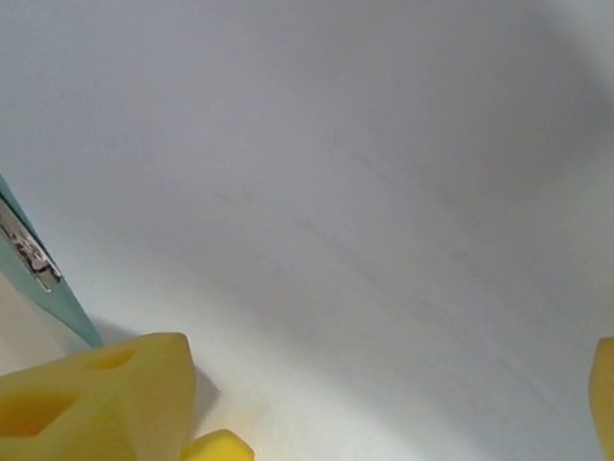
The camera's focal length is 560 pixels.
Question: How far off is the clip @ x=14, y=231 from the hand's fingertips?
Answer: around 15.2 in

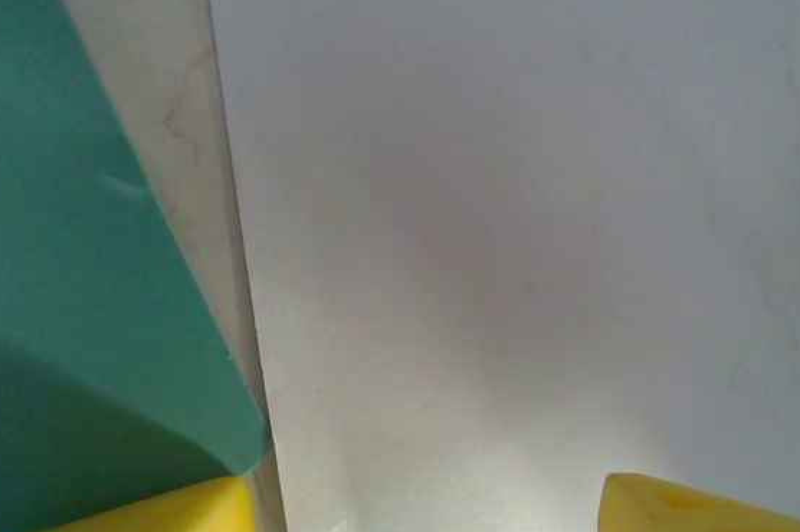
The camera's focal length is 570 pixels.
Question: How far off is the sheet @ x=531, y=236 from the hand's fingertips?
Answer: around 2.0 in

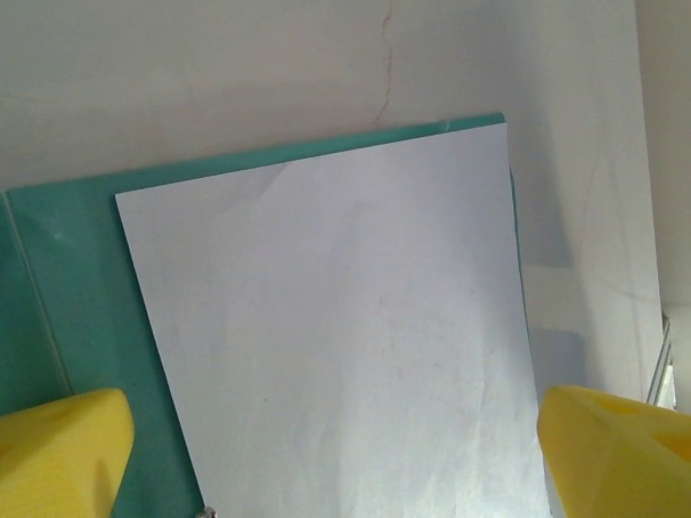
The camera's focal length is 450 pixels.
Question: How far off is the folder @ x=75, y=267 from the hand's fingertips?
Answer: around 2.4 in

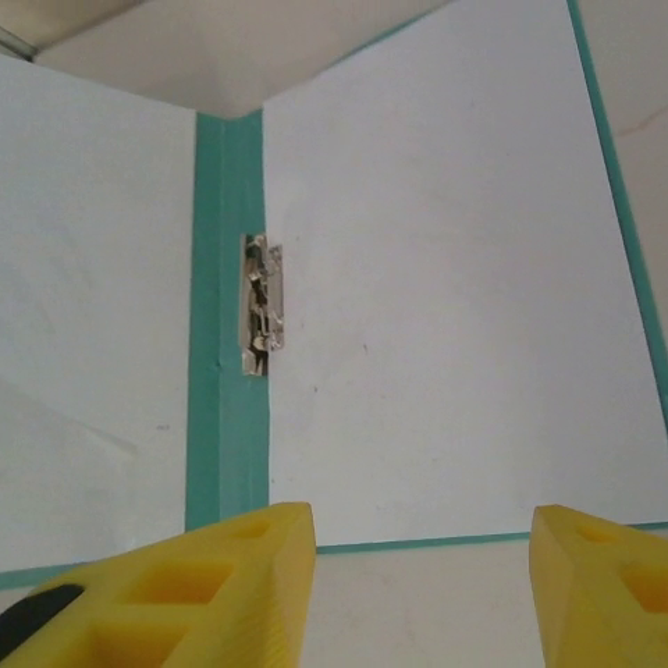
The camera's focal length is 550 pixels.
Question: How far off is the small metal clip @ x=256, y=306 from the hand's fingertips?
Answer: around 10.9 in

